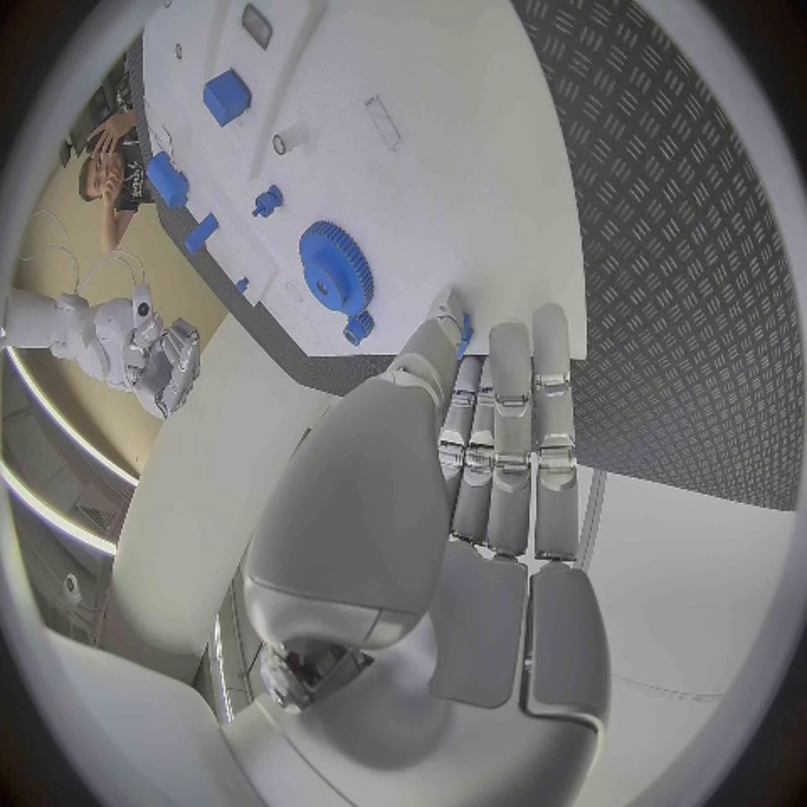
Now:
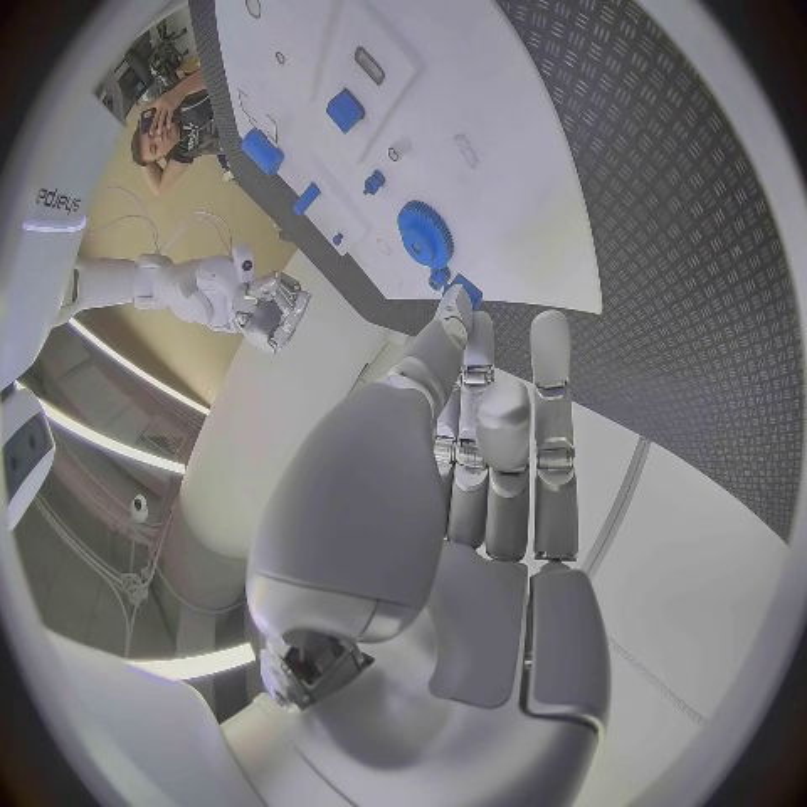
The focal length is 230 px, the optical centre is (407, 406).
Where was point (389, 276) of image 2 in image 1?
[305, 328]
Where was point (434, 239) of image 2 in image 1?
[345, 273]
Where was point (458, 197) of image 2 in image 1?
[375, 203]
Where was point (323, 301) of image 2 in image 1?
[250, 361]
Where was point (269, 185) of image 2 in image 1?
[178, 222]
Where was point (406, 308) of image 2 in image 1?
[328, 367]
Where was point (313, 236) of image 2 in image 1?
[225, 282]
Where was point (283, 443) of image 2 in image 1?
[215, 517]
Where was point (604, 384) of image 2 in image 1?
[578, 437]
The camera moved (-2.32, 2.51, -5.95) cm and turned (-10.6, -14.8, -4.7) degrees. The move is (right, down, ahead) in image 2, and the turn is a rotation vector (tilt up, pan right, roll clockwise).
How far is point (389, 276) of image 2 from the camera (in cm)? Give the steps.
In image 1: (305, 328)
Lens distortion: too large to triangulate
Depth ≈ 33.4 cm
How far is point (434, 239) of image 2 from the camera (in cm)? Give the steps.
In image 1: (345, 273)
Lens distortion: too large to triangulate
Depth ≈ 18.1 cm
